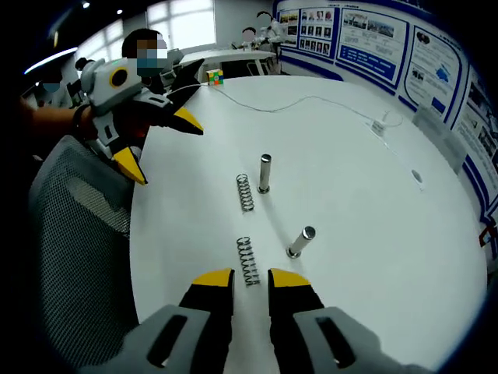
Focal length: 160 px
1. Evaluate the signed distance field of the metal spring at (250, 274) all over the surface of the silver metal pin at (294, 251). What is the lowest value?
3.7 cm
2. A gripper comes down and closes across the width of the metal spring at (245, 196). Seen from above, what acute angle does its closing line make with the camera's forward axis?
78°
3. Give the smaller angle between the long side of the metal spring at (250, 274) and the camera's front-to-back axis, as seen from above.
12°
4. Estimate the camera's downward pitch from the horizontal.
52°
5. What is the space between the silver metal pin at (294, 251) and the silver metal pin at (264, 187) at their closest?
8.0 cm
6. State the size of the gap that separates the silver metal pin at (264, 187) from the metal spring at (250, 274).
6.3 cm
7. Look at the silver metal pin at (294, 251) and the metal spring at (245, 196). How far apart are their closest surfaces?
6.5 cm
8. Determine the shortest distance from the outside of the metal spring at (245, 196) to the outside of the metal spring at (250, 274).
3.5 cm
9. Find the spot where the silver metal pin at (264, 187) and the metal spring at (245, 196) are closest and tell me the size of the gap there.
1.0 cm
